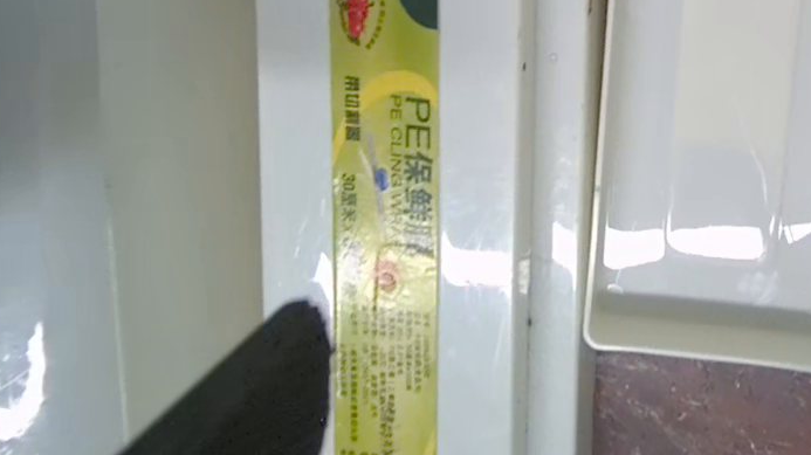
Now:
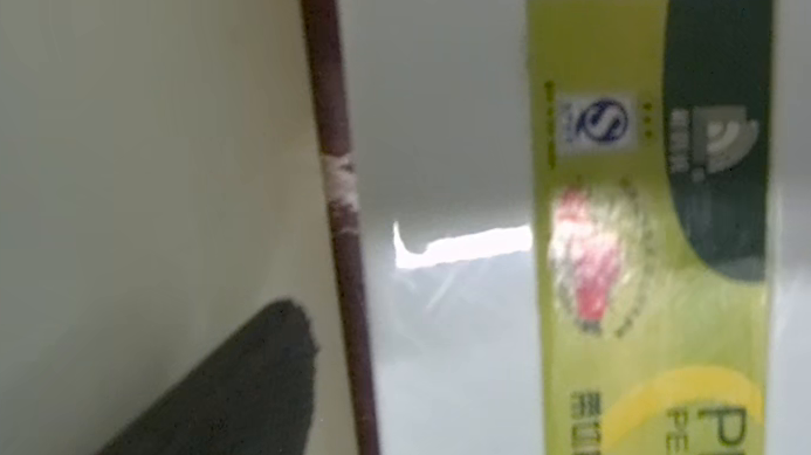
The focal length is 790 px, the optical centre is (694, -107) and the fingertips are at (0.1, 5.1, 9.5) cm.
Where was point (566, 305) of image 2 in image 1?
[342, 26]
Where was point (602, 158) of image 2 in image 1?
out of view
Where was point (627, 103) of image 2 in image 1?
out of view
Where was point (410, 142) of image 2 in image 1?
out of view
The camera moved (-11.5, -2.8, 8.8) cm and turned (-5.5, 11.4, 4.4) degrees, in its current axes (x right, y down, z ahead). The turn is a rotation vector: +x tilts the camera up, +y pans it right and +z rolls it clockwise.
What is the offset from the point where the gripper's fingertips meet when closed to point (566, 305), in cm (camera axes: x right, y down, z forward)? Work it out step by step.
Match in image 1: (342, 26)
Lens distortion: small
Without the rotation = (342, 26) rotated by (5.5, -11.4, -4.4) degrees = (149, -4)
Disparity in x = 149 - 566 = -417 px
Pixels from centre = 149 - 694 = -545 px
Depth = (focal length · move right - pixels from centre · move ahead) / disparity = (790 · (-11.5) - (-545) · 8.8) / (-417) = (-9085 - (-4796)) / (-417) = -4289 / (-417) = 10.3 cm
Right of the camera ≈ -1.7 cm
Down from the camera ≈ 5.0 cm
Offset = (right, down, depth) - fingertips = (-1.7, 5.0, 10.3) - (0.1, 5.1, 9.5) = (-1.8, -0.1, 0.8) cm
Is that point where the fingertips would close? maybe
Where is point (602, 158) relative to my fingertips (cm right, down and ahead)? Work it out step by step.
Match in image 1: out of view, so can't triangulate
Estimated depth ≈ 9.9 cm
Right of the camera ≈ -1.2 cm
Down from the camera ≈ 3.1 cm
Offset = (right, down, depth) - fingertips = (-1.2, 3.1, 9.9) - (0.1, 5.1, 9.5) = (-1.3, -2.0, 0.4) cm
Is that point where the fingertips would close? maybe
